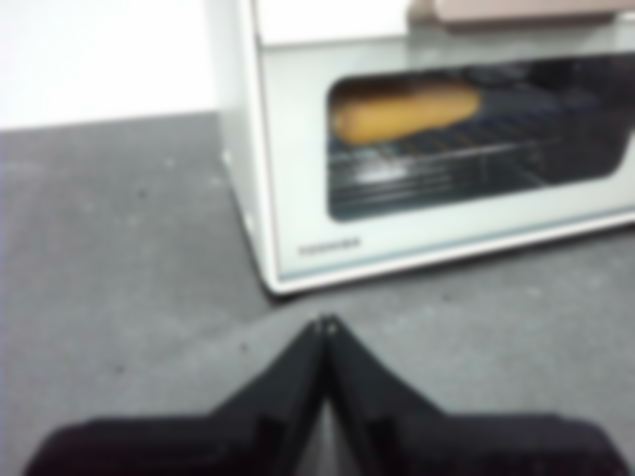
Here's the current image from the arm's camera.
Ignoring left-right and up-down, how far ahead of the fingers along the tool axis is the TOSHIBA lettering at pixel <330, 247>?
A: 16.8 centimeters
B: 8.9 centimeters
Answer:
A
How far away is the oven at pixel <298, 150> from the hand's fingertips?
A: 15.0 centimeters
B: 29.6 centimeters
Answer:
A
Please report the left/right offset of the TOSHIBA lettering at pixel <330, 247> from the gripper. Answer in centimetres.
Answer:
Right by 0.2 centimeters
